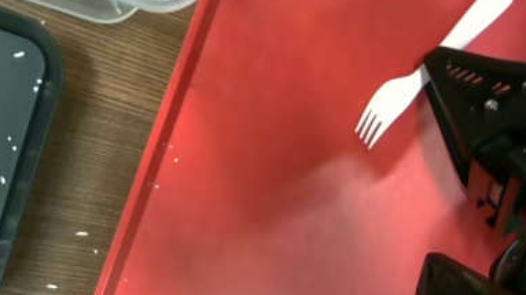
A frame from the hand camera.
Counting only the direction the gripper points, the fork is ahead of the jaw tips by 20.6 cm.
The side offset from the fingertips to the fork works out to 12.9 cm right.
